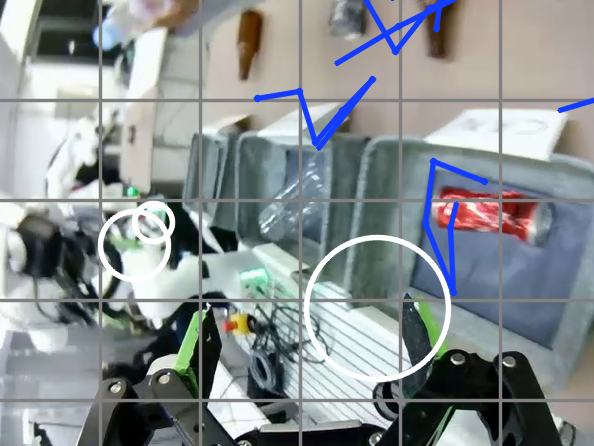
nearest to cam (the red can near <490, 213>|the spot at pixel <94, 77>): The red can near <490, 213>
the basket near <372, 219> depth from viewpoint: 0.427 m
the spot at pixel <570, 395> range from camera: 0.267 m
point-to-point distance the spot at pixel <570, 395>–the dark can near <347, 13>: 0.621 m
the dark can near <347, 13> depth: 0.488 m
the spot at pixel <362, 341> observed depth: 0.735 m
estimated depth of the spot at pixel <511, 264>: 0.341 m
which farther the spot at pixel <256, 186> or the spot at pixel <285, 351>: The spot at pixel <285, 351>
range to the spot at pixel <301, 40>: 0.654 m
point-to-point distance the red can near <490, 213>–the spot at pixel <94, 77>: 5.623 m
